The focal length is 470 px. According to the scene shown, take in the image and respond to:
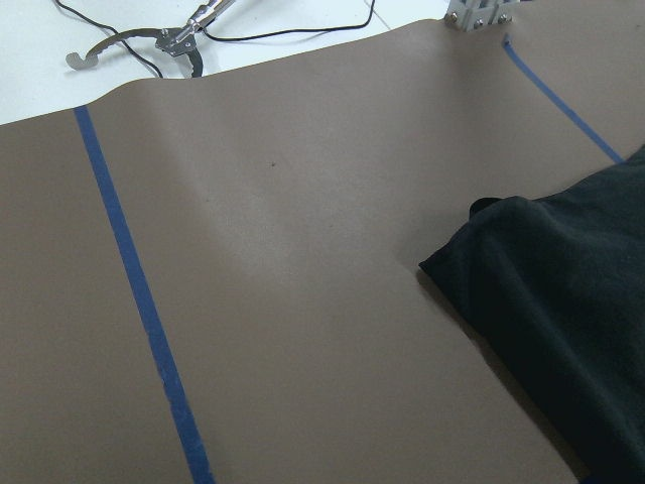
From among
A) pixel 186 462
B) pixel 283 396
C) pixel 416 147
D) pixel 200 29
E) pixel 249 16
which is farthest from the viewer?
pixel 249 16

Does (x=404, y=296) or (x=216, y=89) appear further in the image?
(x=216, y=89)

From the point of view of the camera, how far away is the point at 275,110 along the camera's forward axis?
0.398 meters

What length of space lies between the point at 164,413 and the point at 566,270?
280mm

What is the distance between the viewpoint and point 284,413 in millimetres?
269

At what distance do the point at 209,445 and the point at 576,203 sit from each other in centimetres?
31.7

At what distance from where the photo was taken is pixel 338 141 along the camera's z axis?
0.386m

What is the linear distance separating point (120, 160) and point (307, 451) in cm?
24.7

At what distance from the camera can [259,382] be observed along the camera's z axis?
0.907ft

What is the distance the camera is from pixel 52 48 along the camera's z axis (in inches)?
22.44

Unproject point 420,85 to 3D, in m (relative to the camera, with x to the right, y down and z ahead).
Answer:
(0.090, -0.147, 0.432)

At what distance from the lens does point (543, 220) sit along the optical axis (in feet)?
1.116

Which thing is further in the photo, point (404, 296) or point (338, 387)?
point (404, 296)

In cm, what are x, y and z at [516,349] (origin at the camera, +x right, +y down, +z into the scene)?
(12.4, 6.7, 30.0)

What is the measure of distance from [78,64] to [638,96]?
60.4cm

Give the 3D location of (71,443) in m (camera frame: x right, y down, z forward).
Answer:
(-0.135, 0.106, 0.250)

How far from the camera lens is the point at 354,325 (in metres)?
0.301

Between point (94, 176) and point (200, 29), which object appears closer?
point (94, 176)

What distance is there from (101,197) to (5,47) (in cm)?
38.1

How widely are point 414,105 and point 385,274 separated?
177 millimetres

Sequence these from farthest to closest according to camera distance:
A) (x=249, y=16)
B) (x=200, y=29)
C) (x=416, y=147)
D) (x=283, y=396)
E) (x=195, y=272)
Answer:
(x=249, y=16) > (x=200, y=29) > (x=416, y=147) > (x=195, y=272) > (x=283, y=396)

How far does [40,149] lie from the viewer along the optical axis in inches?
13.87

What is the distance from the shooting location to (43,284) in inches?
11.66
